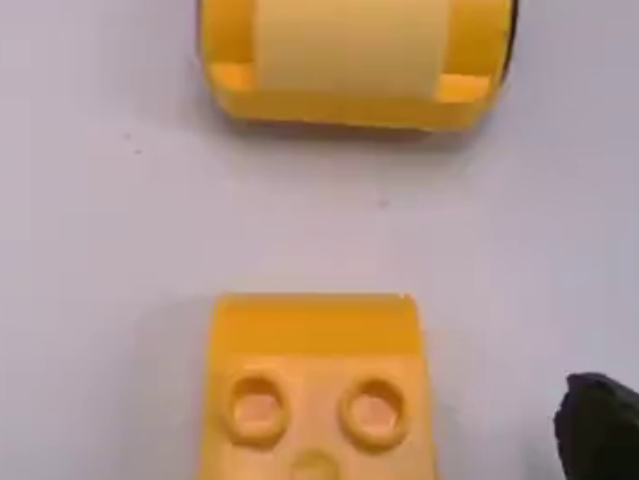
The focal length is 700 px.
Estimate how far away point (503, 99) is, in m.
0.149
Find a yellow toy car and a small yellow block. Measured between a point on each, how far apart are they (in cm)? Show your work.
Yellow toy car: pixel (356, 29), depth ≈ 12.2 cm
Small yellow block: pixel (315, 437), depth ≈ 9.6 cm
Offset in the image plane ≈ 6.2 cm
Depth offset = 12.2 − 9.6 = 2.6 cm
Straight-line distance = √(offset in the image plane² + depth offset²) = √(6.2² + 2.6²) = 6.7 cm
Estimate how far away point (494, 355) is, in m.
0.120
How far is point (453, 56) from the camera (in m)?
0.125
